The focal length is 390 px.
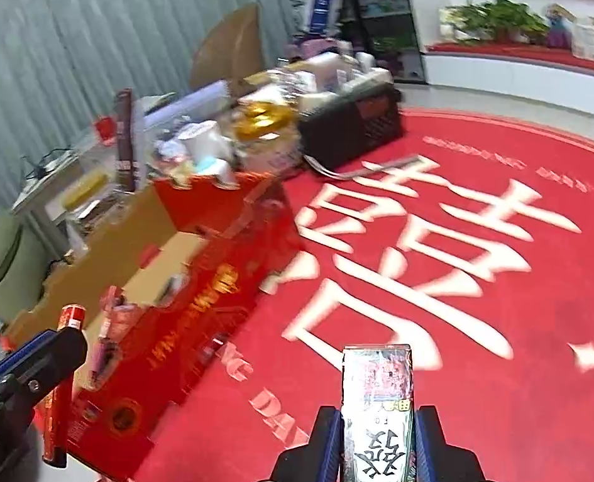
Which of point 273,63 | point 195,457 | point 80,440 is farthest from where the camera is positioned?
point 273,63

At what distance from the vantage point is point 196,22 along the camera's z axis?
7.031 ft

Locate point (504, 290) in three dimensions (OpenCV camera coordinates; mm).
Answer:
(160, 35, 268)

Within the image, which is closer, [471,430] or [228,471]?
[471,430]

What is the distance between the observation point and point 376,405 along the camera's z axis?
4.28 inches

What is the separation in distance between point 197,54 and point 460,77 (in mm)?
1400

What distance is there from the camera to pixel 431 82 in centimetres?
197.9

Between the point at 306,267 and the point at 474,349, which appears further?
the point at 306,267

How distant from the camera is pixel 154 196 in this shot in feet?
1.682

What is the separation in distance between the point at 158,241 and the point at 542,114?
1.598 meters

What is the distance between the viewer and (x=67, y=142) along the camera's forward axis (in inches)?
77.70

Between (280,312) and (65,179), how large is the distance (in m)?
1.318

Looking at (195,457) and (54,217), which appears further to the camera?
(54,217)

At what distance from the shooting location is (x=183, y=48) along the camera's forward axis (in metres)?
2.167

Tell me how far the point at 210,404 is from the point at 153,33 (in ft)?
7.900

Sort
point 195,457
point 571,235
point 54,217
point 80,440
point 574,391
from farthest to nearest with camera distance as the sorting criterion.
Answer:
point 54,217 > point 571,235 > point 195,457 > point 80,440 > point 574,391

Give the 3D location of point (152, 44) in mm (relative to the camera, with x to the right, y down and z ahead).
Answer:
(-929, -1227, 2052)

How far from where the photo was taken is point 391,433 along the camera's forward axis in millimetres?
102

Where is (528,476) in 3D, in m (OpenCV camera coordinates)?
(0.124, 0.127, 0.154)

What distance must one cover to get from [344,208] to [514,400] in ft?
0.945

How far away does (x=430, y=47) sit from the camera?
184.7 centimetres

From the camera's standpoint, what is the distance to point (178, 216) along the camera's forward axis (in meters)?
0.520

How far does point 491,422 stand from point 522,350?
0.196ft
